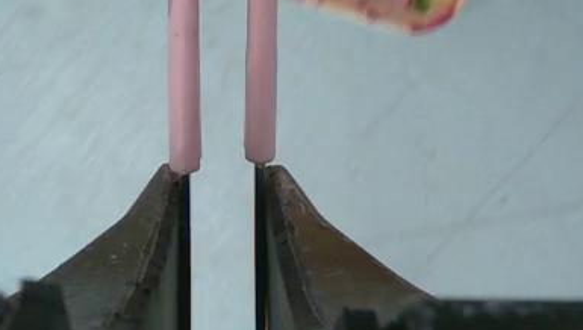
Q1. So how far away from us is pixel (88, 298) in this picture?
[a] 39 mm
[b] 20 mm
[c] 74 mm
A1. [c] 74 mm

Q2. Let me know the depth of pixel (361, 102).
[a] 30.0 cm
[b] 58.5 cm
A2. [a] 30.0 cm

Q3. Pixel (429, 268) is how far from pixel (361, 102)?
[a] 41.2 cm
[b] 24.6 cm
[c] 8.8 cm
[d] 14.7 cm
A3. [c] 8.8 cm

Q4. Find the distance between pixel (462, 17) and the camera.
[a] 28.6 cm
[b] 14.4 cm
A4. [a] 28.6 cm

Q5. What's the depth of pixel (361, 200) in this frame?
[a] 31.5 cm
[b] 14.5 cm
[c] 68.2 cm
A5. [a] 31.5 cm

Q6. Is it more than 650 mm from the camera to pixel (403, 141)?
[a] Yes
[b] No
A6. [b] No

